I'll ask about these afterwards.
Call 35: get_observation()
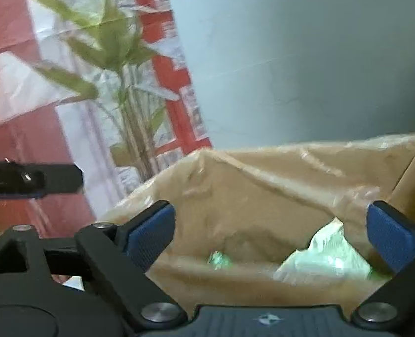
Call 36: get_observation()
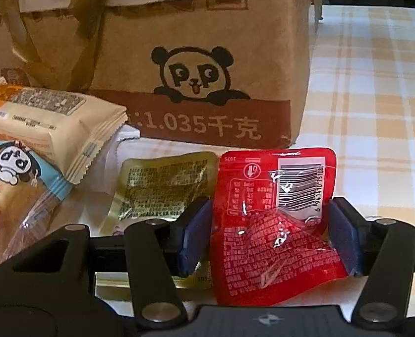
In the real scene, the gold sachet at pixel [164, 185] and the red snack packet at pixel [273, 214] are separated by 3 in, point to point.
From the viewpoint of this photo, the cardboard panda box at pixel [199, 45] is 7 in away.
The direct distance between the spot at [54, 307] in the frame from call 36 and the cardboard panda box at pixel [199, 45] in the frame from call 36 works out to 6 in.
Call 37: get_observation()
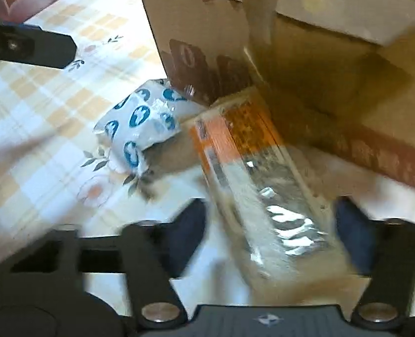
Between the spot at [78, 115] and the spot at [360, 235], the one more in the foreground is the spot at [360, 235].
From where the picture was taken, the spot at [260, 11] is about 7 in away.
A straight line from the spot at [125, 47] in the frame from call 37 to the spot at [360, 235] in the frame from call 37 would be 12 in long.
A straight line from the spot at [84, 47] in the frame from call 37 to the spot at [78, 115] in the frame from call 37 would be 5 in long.
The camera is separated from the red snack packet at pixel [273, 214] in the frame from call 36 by 5 in.
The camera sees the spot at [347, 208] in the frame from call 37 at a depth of 4 in.
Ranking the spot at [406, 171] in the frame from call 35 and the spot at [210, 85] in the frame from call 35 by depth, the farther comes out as the spot at [210, 85] in the frame from call 35.
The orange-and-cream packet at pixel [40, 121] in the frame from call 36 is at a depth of 7 in.
